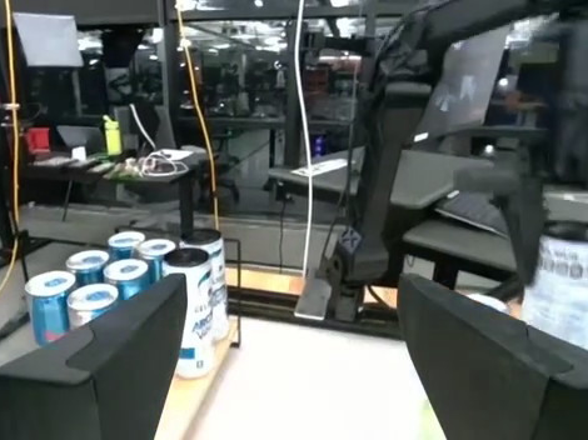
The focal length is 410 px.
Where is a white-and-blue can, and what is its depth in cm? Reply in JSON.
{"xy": [128, 271], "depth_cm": 48.2}
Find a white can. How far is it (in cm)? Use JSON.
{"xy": [205, 239], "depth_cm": 52.4}
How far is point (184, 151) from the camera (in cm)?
255.3
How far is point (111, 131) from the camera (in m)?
2.357
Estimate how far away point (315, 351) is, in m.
0.619
